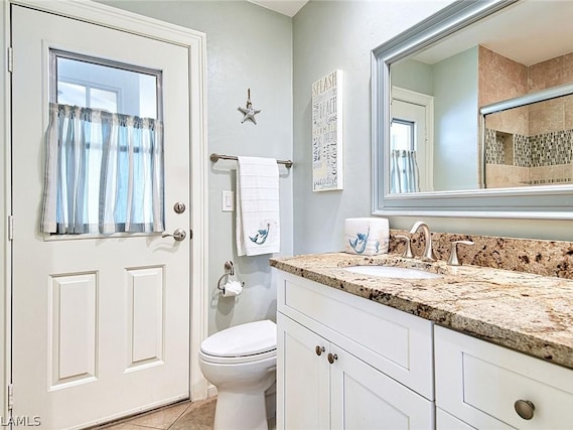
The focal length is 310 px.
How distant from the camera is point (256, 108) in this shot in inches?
78.9

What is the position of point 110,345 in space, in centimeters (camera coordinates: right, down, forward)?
(-89, 66, 160)

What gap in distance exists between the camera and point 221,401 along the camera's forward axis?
4.76 ft

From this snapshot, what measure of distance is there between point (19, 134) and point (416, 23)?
178 centimetres

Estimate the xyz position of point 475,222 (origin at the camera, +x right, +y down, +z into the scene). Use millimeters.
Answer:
(672, 25, 1101)

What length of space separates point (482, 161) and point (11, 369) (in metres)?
2.12

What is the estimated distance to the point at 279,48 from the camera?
6.88 feet

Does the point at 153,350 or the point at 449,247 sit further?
the point at 153,350

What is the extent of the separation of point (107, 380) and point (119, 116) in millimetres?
1332

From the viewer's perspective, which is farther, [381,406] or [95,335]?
[95,335]

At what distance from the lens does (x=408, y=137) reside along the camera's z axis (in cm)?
137

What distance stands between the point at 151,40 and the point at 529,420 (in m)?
2.07

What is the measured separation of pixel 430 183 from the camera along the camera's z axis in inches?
49.8

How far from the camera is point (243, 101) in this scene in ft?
6.43

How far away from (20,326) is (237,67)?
1.74m

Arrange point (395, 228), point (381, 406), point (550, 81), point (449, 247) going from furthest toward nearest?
point (395, 228) > point (449, 247) > point (550, 81) > point (381, 406)

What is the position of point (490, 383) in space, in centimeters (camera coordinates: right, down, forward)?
(36, 29, 54)

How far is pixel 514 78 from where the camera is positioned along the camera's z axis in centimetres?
100

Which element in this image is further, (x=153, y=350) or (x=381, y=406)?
(x=153, y=350)

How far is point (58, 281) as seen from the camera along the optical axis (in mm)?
1504

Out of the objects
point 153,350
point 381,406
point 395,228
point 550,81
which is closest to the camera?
point 381,406

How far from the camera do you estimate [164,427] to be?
157 centimetres

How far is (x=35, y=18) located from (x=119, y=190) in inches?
33.3
